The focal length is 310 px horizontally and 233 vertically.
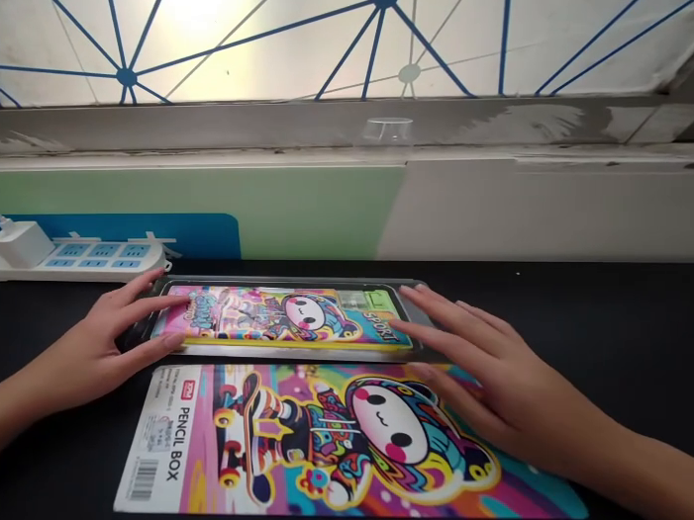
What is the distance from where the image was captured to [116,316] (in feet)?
0.759

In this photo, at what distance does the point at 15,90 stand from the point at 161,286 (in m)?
0.340

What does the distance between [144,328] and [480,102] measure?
46.9 cm

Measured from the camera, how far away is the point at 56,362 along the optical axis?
0.636 ft

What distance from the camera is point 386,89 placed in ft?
1.140

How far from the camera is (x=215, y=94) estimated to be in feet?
0.975

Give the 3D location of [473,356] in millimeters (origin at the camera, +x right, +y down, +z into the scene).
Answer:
(78, 83, 256)

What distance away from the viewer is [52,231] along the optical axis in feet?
1.043

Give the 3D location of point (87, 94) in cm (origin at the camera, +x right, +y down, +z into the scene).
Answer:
(-28.0, -24.6, 25.8)

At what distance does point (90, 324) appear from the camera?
0.220m

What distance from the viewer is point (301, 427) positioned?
0.255 meters

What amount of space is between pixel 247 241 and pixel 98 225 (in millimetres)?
202

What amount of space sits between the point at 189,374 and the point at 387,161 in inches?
13.25

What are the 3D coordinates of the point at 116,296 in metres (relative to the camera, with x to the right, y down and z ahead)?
(-0.209, 0.049, 0.249)

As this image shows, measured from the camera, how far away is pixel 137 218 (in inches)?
13.49

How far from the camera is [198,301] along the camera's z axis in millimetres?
290
